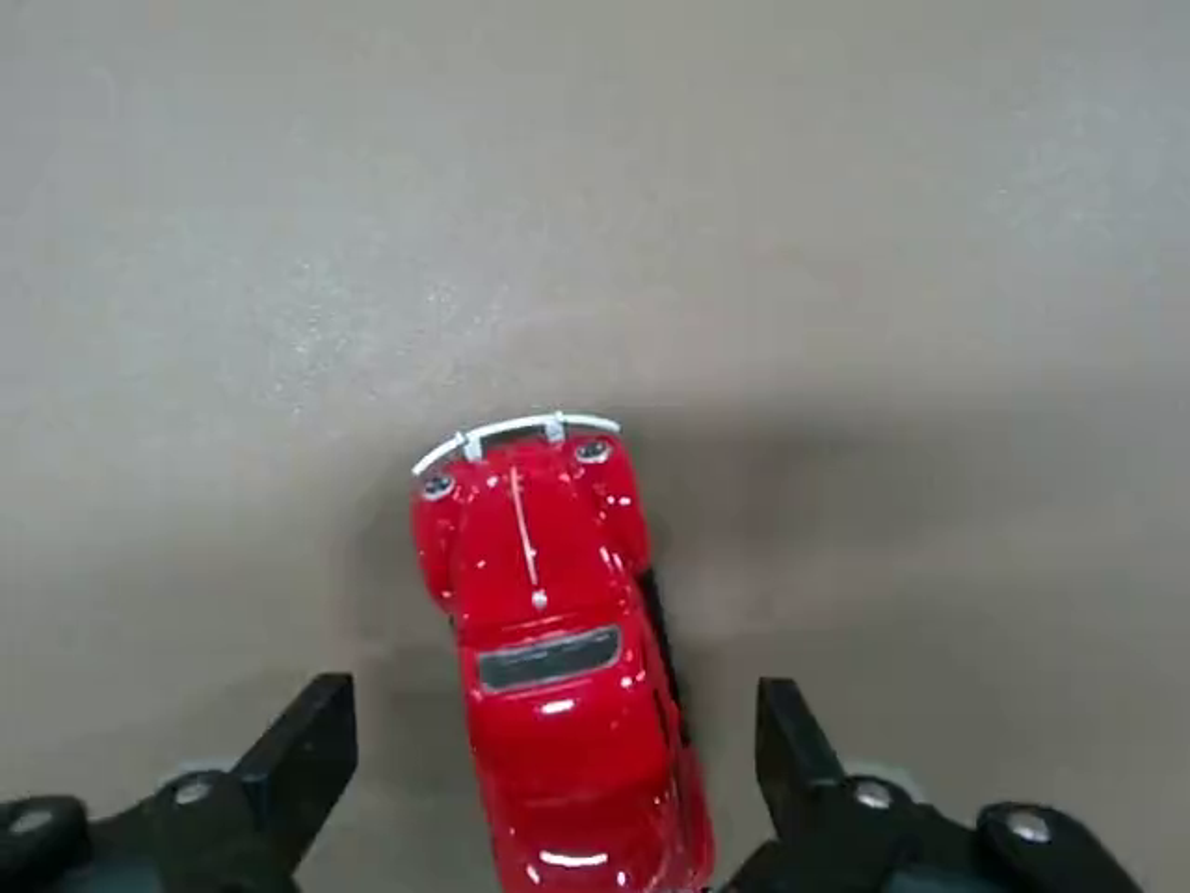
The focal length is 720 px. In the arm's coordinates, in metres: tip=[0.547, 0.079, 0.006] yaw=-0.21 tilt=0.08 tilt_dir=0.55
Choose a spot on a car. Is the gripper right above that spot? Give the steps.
Car: pixel (553, 674)
Where the gripper would land: (560, 690)
Offset right in the image ≈ -0.001 m
Offset up in the image ≈ 0.014 m
Image right, in the arm's axes = (cos(yaw), sin(yaw)) = (cos(-0.21), sin(-0.21)) = (0.978, -0.208)
Image up, in the arm's axes = (-sin(yaw), cos(yaw)) = (0.208, 0.978)
Move = offset right × image right + offset up × image up = -0.001 × (0.978, -0.208) + 0.014 × (0.208, 0.978) = (0.002, 0.014) m
New position = tip + move = (0.547, 0.079) + (0.002, 0.014) = (0.549, 0.093) m
Length of the move = √(0.002² + 0.014²) = 0.014 m
Lined up (within 0.02 m)? 0.014 < 0.02, so yes
